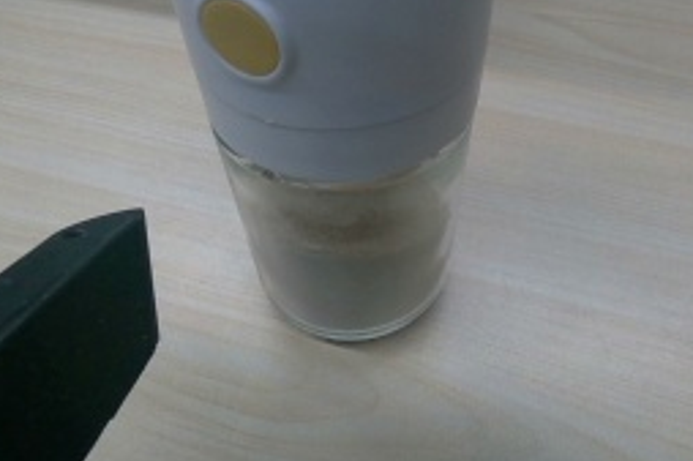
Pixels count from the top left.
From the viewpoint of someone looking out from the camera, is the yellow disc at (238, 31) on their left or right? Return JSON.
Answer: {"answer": "left"}
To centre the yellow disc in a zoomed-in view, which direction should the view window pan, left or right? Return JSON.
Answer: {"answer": "left"}
